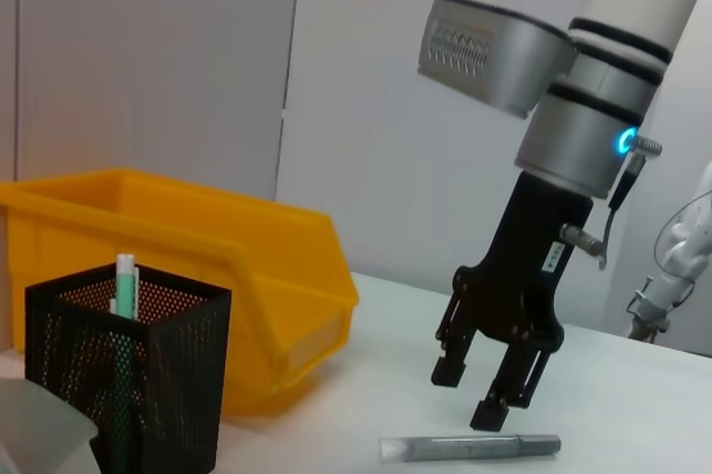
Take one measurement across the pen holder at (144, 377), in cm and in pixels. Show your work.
Actual size: about 8.8 cm
Edges: (47, 388), (220, 403)
Size in the image = sqrt((220 - 47)^2 + (403 - 388)^2) = 174 px
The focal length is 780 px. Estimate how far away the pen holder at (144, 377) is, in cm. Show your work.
Depth = focal length * actual size / size in the image = 780 * 8.8 / 174 = 39.4 cm
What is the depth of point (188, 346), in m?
0.391
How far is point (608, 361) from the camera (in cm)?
74.9
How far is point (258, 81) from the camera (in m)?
0.827
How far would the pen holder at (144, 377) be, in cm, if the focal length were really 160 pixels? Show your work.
Depth = focal length * actual size / size in the image = 160 * 8.8 / 174 = 8.1 cm
